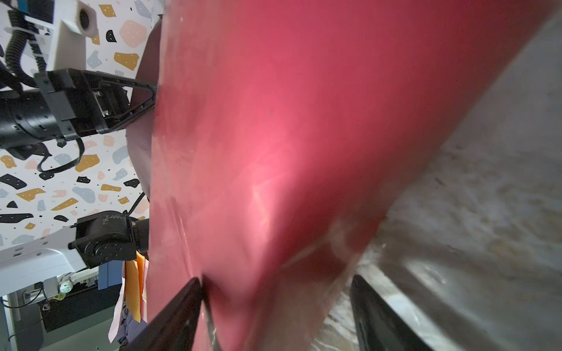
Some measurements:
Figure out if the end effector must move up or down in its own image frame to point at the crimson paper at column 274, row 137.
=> up
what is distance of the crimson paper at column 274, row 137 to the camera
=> 0.051m
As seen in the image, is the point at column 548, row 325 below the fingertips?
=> yes
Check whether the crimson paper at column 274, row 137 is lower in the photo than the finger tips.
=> no
